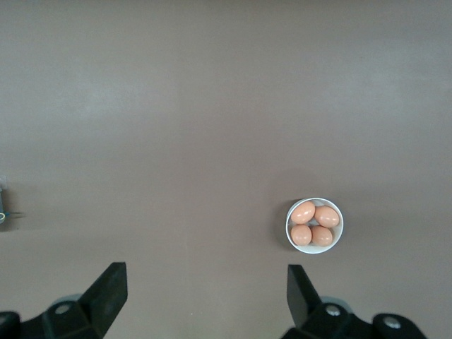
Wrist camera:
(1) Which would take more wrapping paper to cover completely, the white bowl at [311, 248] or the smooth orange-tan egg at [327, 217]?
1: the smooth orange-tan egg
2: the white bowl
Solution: 2
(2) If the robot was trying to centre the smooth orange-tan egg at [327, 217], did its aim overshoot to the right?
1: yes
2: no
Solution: 2
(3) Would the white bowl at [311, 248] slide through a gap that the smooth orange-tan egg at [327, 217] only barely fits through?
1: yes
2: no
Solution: 2
